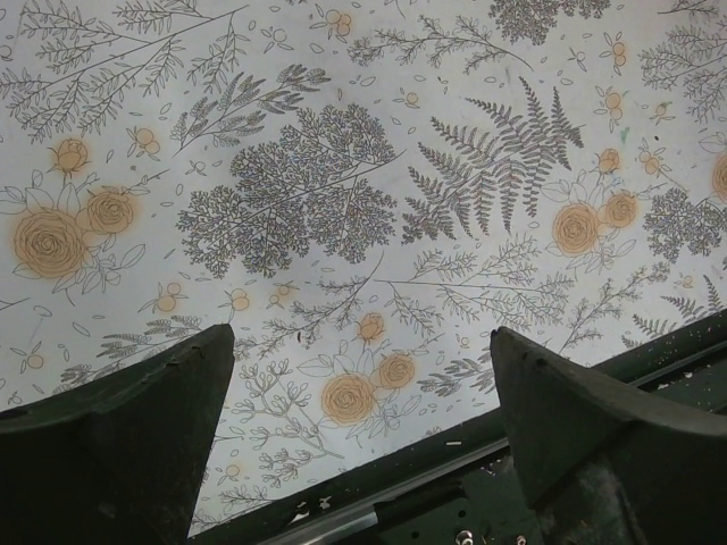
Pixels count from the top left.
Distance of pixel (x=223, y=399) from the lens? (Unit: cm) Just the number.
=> 13.9
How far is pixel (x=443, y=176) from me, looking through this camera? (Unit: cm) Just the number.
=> 31.4
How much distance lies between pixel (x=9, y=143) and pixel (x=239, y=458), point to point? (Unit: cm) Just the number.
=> 24.9
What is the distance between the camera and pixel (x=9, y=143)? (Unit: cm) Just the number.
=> 26.2
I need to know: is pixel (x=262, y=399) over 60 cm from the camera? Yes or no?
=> No
